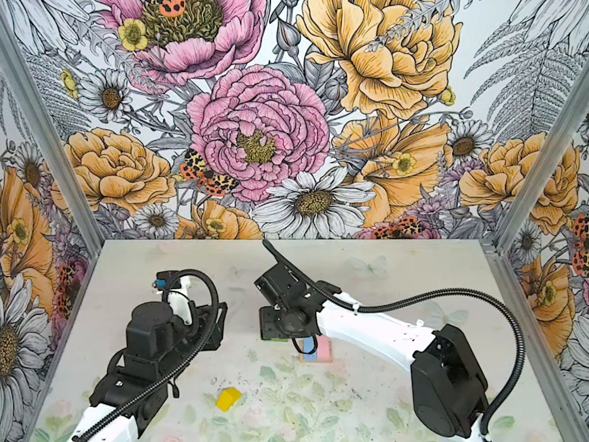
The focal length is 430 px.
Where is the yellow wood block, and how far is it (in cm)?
(230, 396), 91.9 cm
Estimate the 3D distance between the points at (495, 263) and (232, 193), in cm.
77.3
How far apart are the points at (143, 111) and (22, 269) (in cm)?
43.5
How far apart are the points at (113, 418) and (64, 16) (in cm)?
76.8
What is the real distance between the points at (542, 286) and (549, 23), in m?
0.61
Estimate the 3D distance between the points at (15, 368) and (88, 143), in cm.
53.5
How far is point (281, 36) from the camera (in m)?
0.85
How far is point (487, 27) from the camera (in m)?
0.85
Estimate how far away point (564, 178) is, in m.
1.02
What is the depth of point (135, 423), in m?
0.54
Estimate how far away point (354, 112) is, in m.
0.97
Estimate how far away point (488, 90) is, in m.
0.94
